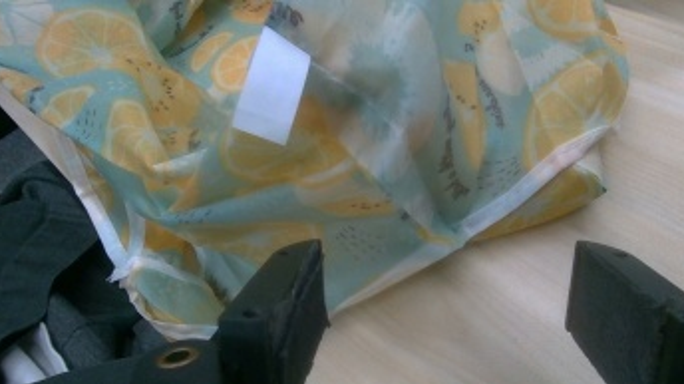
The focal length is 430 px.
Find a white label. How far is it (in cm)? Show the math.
Position in the image: (271, 94)
Edges: (248, 77), (301, 94)
Span in the image = √((301 - 248)² + (94 - 77)²) = 56 px
True span ≈ 1.1 cm
Distance from the camera = focal length · true span / span in the image = 430 · 1.1 / 56 = 8.4 cm
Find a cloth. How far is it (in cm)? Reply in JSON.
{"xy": [464, 90], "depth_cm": 16.0}
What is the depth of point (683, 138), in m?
0.178
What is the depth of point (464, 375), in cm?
15.2
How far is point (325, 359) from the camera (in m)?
0.164
